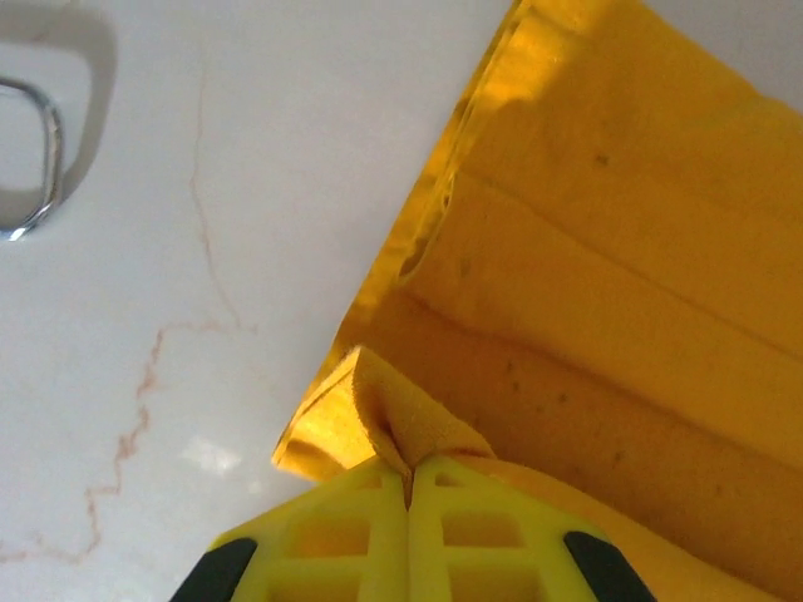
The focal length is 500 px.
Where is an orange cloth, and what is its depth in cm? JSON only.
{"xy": [584, 282], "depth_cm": 15.6}
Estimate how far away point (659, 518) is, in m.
0.165
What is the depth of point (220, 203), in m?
0.154
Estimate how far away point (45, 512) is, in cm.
16.3
